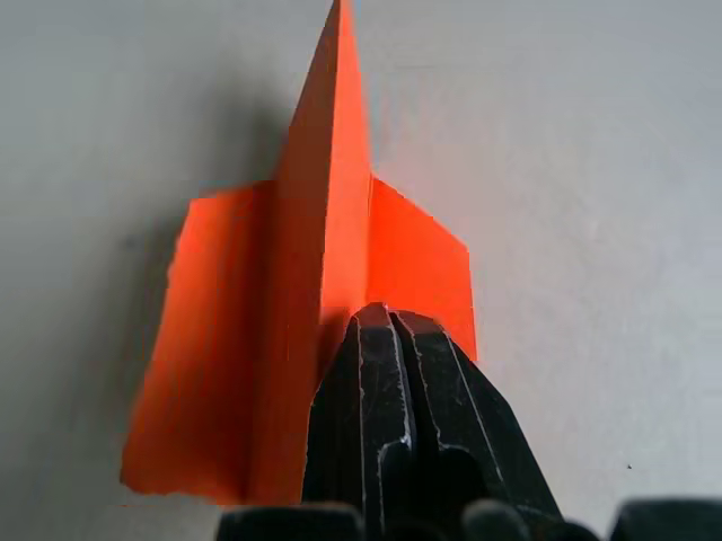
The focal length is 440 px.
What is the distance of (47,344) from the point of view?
12.9 centimetres

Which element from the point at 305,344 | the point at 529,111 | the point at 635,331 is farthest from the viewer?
the point at 529,111

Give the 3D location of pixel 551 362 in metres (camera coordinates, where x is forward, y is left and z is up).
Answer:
(0.131, -0.056, -0.028)

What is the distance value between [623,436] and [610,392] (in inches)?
0.48

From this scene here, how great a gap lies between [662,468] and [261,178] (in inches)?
5.91

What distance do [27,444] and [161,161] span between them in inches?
3.75

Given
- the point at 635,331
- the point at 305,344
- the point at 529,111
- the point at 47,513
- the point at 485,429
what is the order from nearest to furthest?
the point at 485,429, the point at 305,344, the point at 47,513, the point at 635,331, the point at 529,111

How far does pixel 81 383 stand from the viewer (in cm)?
12.4

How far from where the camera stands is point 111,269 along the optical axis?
13.8cm

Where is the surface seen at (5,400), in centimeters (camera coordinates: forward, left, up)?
(12.2, 10.0, -3.7)

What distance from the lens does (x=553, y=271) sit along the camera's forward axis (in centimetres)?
14.3

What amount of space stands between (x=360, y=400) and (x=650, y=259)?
13.0 cm

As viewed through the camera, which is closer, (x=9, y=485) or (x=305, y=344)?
(x=305, y=344)

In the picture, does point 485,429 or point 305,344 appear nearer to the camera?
point 485,429

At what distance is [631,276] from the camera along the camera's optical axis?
0.14 m

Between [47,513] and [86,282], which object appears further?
[86,282]

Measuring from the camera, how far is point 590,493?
11.7 centimetres

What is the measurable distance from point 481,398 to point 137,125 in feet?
0.51

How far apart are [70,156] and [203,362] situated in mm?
95

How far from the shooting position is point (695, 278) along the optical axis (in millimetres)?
143

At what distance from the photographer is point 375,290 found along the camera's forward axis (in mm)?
132

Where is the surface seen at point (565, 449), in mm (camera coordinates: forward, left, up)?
(121, -57, -50)

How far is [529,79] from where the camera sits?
177mm
